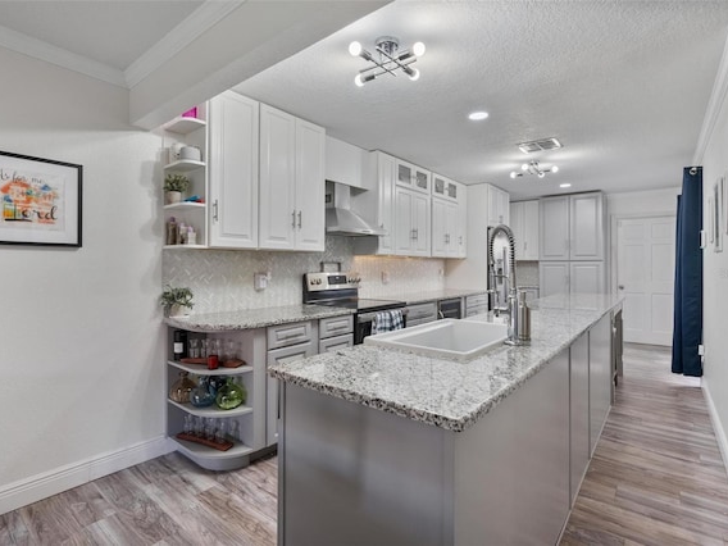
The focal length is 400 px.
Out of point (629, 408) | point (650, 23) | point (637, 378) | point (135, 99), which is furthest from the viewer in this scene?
point (637, 378)

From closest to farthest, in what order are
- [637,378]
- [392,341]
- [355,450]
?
1. [355,450]
2. [392,341]
3. [637,378]

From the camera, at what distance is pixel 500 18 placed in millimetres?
1896

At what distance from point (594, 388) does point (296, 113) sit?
9.07 ft

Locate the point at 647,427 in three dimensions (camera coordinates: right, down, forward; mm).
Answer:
(2131, 1161, 3057)

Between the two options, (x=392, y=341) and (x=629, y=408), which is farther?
(x=629, y=408)

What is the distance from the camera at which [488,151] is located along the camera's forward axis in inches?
161

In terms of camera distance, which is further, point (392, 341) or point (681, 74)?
point (681, 74)

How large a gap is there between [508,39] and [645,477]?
2.56 meters

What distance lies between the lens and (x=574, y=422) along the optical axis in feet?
6.52

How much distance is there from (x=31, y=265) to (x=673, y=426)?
4.37 m

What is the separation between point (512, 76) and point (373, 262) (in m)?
2.49

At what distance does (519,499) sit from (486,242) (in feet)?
15.3

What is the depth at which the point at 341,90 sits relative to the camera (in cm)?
264

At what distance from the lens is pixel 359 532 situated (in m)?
1.11

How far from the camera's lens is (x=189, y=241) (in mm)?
2485

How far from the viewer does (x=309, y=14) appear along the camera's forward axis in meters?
1.43

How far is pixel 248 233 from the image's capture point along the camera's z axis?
8.91ft

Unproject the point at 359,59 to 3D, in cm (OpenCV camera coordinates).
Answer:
(-3, -120, 225)

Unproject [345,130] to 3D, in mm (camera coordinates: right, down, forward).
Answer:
(-163, -1225, 3421)

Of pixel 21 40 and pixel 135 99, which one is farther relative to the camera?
pixel 135 99

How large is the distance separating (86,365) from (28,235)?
2.53ft

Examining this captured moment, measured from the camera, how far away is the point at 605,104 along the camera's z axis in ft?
9.47
